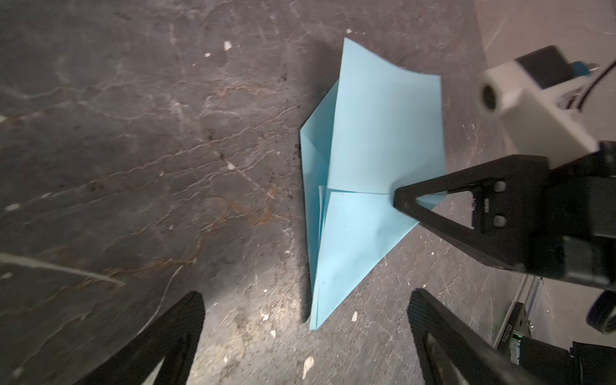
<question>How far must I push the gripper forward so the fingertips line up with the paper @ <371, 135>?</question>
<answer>10.3 centimetres</answer>
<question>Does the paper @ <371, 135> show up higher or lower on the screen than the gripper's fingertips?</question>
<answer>higher</answer>
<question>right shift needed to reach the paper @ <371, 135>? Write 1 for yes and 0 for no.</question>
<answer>1</answer>
